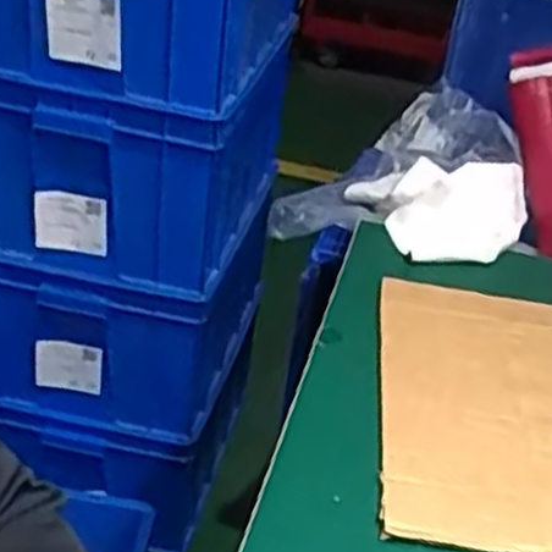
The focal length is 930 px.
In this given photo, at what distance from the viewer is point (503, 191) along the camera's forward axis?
3.400 ft

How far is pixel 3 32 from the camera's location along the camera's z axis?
1252 millimetres

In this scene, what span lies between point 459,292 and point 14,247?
726 millimetres

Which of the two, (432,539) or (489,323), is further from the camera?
(489,323)

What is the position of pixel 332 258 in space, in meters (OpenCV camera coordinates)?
(0.067, -0.021, 1.089)

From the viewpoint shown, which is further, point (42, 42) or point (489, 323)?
point (42, 42)

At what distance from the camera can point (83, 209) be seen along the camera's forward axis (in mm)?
1351

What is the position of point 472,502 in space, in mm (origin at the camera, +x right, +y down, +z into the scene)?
(147, 170, 684)

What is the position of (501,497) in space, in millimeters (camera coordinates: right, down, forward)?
(172, 169, 693)

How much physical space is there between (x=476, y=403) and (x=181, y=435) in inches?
31.88

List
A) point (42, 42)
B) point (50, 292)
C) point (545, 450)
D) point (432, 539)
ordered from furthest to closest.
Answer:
point (50, 292) → point (42, 42) → point (545, 450) → point (432, 539)

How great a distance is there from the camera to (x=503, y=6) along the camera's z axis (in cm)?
133.8

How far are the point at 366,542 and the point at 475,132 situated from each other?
0.832 m

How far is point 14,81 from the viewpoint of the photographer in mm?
1280

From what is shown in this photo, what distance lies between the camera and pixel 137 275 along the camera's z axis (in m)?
1.382

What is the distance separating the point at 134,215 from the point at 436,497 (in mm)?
776

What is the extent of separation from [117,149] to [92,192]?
0.275ft

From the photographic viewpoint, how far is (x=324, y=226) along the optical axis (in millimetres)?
1132

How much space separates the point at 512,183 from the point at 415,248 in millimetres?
147

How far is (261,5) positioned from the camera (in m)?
1.365

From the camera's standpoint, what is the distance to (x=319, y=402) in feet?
2.583

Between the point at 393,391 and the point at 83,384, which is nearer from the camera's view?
the point at 393,391

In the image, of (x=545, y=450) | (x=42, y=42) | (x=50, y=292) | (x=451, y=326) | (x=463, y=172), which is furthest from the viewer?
(x=50, y=292)
